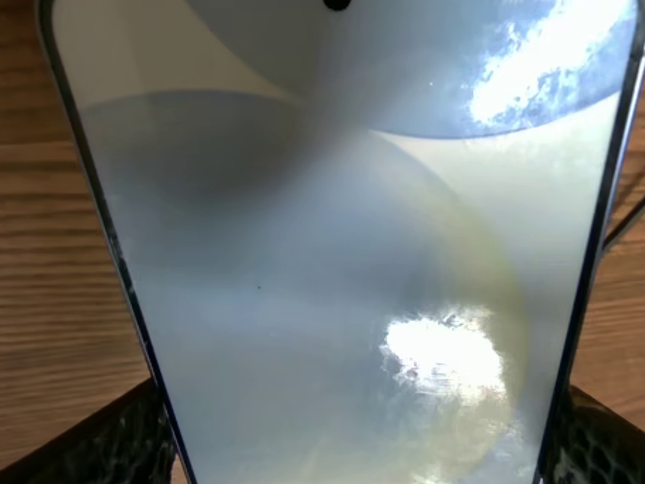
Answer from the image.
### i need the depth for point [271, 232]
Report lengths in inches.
approx. 2.8 in

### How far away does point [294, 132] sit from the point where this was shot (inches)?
approx. 2.5 in

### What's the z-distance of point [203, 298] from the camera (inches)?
approx. 3.0 in

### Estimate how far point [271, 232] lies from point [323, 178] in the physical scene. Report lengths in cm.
approx. 1.2 cm

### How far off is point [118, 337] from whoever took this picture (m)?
approx. 0.174 m

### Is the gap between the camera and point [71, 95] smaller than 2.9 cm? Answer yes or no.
no

